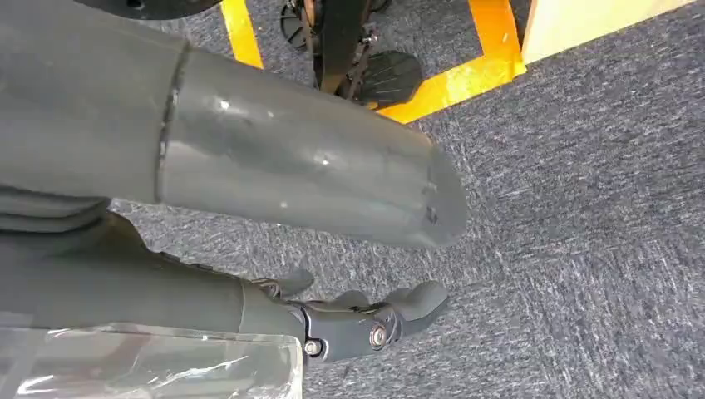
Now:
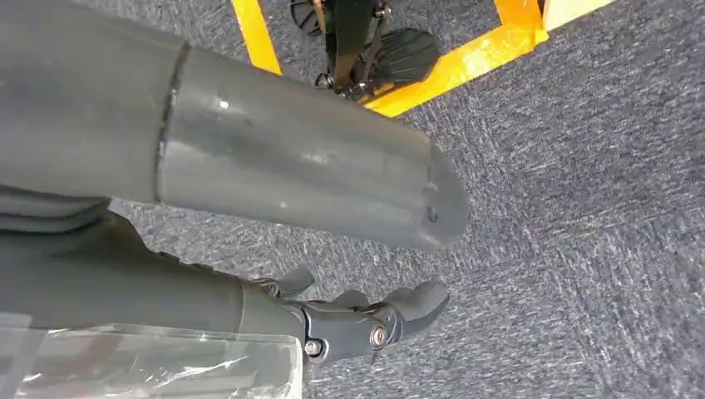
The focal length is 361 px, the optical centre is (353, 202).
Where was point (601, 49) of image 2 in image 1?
[574, 85]
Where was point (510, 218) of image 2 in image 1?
[484, 240]
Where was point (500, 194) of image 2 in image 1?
[475, 217]
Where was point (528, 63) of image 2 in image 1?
[506, 93]
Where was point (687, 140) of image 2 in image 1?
[648, 176]
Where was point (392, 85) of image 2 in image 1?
[376, 105]
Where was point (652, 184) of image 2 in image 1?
[615, 215]
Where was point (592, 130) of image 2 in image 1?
[563, 161]
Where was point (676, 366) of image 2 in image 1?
[630, 389]
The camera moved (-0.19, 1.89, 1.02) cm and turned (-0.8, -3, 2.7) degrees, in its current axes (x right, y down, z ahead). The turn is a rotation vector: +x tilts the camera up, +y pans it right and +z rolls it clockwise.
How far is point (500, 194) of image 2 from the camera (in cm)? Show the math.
In image 1: (475, 217)
Lens distortion: small
Without the rotation = (475, 217) rotated by (0.8, 3, -2.7) degrees = (497, 206)
Disparity in y = 206 - 194 = 12 px
Pixels from centre = 206 - 202 = 4 px
Depth = (focal length * move down - pixels from centre * move ahead) / disparity = (361 * 1.89 - 4 * 1.02) / 12 = (682.29 - 4.08) / 12 = 678.21 / 12 = 56.5 cm
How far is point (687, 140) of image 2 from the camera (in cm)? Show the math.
In image 1: (648, 176)
Lens distortion: small
Without the rotation = (648, 176) rotated by (0.8, 3, -2.7) degrees = (680, 155)
Disparity in y = 155 - 140 = 15 px
Pixels from centre = 155 - 202 = -47 px
Depth = (focal length * move down - pixels from centre * move ahead) / disparity = (361 * 1.89 - (-47) * 1.02) / 15 = (682.29 - (-47.94)) / 15 = 730.23 / 15 = 48.7 cm
